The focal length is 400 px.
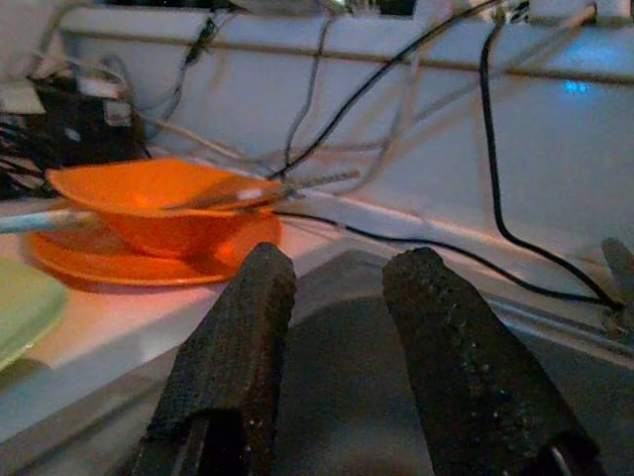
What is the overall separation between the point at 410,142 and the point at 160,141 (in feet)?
1.26

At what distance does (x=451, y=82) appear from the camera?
38.9 centimetres

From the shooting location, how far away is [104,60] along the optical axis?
65.8cm

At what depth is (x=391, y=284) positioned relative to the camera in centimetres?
9.9

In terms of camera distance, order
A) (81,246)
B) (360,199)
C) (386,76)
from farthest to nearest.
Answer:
1. (360,199)
2. (386,76)
3. (81,246)

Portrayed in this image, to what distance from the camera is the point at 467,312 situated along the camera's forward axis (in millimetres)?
71

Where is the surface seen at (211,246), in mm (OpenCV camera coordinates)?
(-93, 12, 352)

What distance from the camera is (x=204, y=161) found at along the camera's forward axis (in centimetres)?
55.5

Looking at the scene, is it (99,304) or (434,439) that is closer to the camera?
(434,439)

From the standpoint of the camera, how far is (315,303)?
32.9cm

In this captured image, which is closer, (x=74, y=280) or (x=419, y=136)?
(x=74, y=280)

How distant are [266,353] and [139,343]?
8.28 inches

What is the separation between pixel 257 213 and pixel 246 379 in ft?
0.93

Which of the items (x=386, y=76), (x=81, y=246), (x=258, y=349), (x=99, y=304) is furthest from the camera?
(x=386, y=76)

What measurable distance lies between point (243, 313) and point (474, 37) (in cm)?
37.8

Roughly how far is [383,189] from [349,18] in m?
0.19

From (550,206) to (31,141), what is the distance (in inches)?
25.10

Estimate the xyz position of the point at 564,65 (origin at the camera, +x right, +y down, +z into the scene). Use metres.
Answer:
(0.207, -0.139, 0.334)

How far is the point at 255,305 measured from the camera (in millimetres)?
73

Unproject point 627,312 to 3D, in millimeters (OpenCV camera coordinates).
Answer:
(239, 62, 307)

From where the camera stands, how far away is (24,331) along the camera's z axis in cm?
21.6

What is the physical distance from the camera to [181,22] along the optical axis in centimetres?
53.2

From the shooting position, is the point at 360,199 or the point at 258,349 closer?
the point at 258,349
